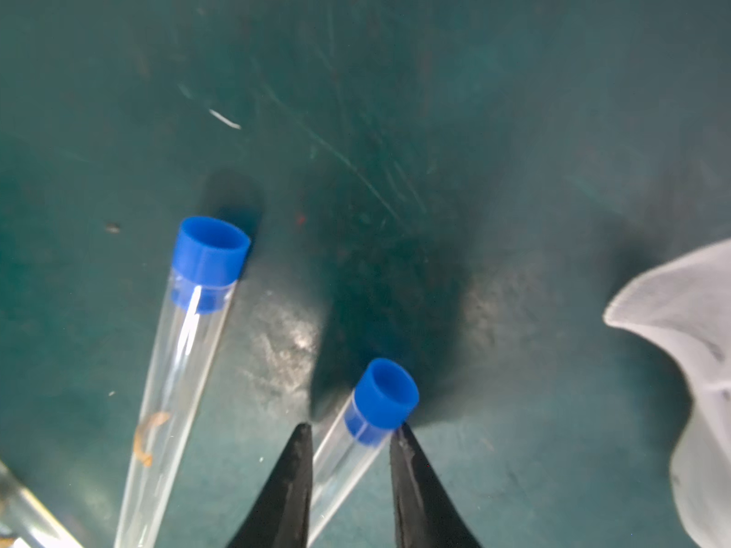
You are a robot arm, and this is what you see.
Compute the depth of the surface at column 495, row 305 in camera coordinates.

9 cm

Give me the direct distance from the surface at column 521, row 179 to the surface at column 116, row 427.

15 cm

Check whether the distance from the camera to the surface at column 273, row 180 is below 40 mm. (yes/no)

no

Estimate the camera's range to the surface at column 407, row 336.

9 cm

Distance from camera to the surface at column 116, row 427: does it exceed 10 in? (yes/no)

no

